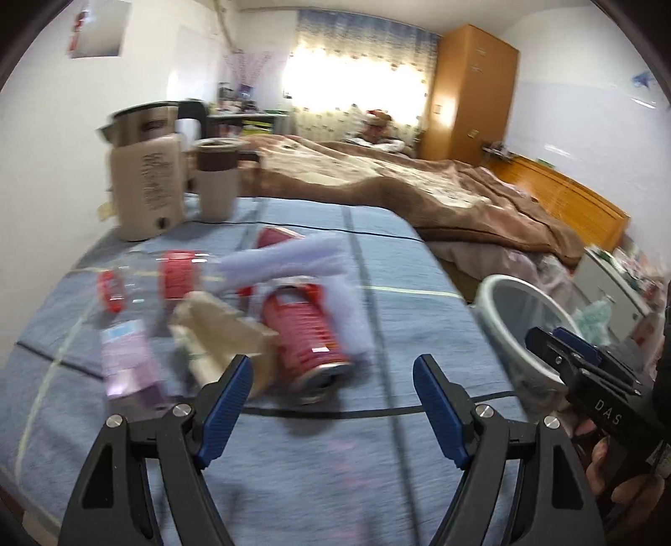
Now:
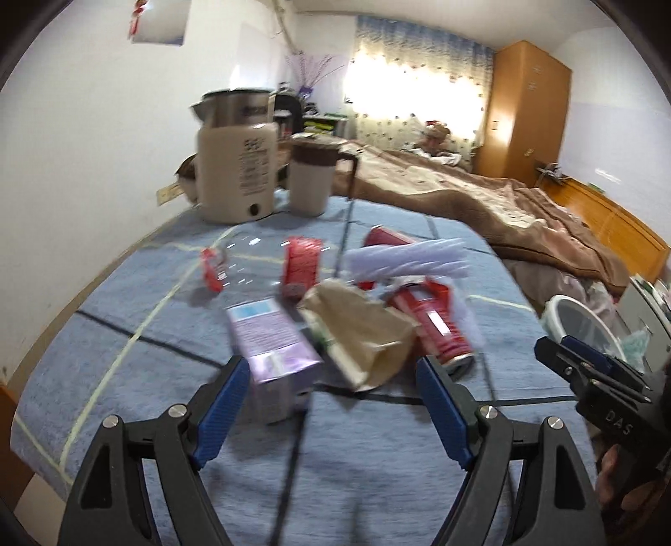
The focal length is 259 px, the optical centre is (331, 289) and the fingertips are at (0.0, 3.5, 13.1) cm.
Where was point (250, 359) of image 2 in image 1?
[109, 378]
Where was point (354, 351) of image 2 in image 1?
[221, 364]
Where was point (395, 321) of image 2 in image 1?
[249, 331]
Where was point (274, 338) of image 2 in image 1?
[131, 357]
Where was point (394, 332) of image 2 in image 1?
[254, 343]
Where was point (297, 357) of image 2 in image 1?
[145, 375]
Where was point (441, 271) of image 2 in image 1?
[310, 270]
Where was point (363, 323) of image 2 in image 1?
[227, 334]
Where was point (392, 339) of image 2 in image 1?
[252, 350]
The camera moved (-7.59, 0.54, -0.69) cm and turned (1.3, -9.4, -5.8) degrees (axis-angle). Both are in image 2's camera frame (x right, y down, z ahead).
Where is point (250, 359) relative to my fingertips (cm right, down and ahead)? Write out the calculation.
Same point in image 1: (109, 378)
Lens distortion: too large to triangulate
Estimated depth ≈ 13.2 cm
Right of the camera ≈ -4.4 cm
Down from the camera ≈ 3.8 cm
From the fingertips = (right, down, depth) − fingertips = (-4.4, 3.8, 13.2) − (0.0, 3.5, 13.1) = (-4.4, 0.3, 0.1) cm
Between the fingers? maybe
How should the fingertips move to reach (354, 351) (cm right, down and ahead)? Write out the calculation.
Same point in image 1: (221, 364)
Lens distortion: too large to triangulate
Estimated depth ≈ 19.3 cm
Right of the camera = (x − centre x) × depth / focal length = (354 − 331) × 19.3 / 259 = 1.7 cm
Down from the camera = (y − centre y) × depth / focal length = (351 − 289) × 19.3 / 259 = 4.6 cm
From the fingertips = (right, down, depth) − fingertips = (1.7, 4.6, 19.3) − (0.0, 3.5, 13.1) = (1.7, 1.1, 6.2) cm
Between the fingers? no
